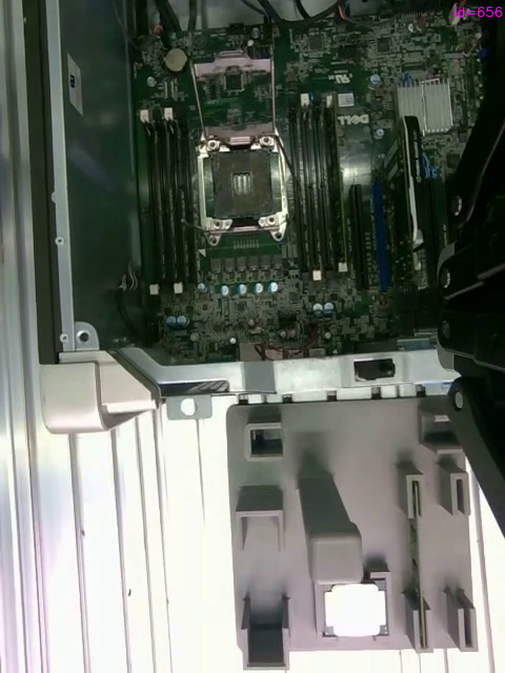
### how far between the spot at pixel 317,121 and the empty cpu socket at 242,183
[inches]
3.3 inches.

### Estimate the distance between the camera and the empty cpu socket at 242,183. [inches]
14.1 inches.

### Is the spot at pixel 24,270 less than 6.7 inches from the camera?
No.

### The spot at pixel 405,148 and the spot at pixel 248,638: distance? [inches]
15.5 inches.

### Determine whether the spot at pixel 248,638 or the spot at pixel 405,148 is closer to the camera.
The spot at pixel 405,148.

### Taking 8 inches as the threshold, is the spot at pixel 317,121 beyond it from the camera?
Yes.

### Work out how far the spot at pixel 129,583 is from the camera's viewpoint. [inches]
14.8 inches.

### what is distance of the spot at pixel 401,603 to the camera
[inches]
14.1 inches.

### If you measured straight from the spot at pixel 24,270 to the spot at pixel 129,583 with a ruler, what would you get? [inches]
12.0 inches.

